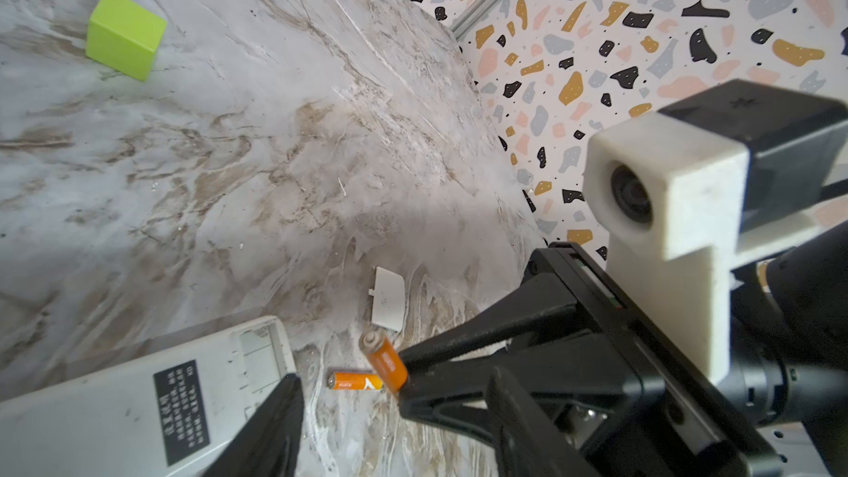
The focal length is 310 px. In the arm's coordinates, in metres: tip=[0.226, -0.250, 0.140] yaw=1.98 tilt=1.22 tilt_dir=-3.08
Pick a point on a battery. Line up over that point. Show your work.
Battery: at (377, 347)
Spot straight below the gripper: (241, 419)
Offset right in the image ≈ 0.004 m
Offset up in the image ≈ 0.015 m
Image right, in the arm's axes = (cos(yaw), sin(yaw)) = (cos(1.98), sin(1.98)) = (-0.398, 0.917)
Image up, in the arm's axes = (-sin(yaw), cos(yaw)) = (-0.917, -0.398)
Move = offset right × image right + offset up × image up = 0.004 × (-0.398, 0.917) + 0.015 × (-0.917, -0.398) = (-0.015, -0.002) m
Target = tip + move = (0.226, -0.250) + (-0.015, -0.002) = (0.211, -0.252) m
Length of the move = √((-0.015)² + (-0.002)²) = 0.015 m
Already lined up (within 0.02 m)? 0.015 < 0.02, so yes
